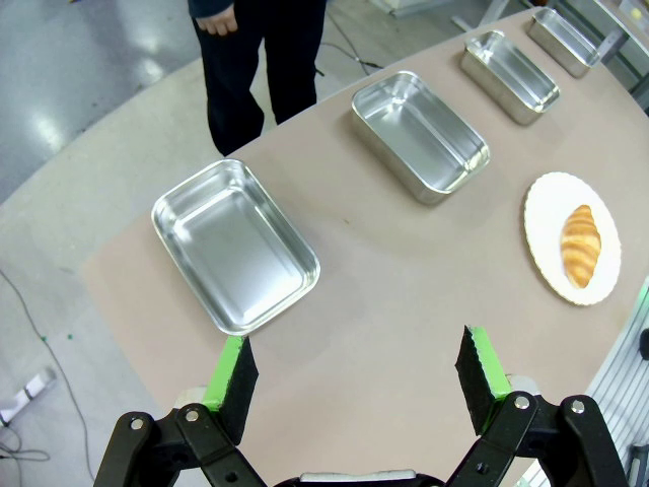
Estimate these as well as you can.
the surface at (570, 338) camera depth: 44.9 cm
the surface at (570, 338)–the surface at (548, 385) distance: 8.1 cm
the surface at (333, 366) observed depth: 40.6 cm
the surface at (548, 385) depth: 42.4 cm
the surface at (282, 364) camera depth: 40.1 cm
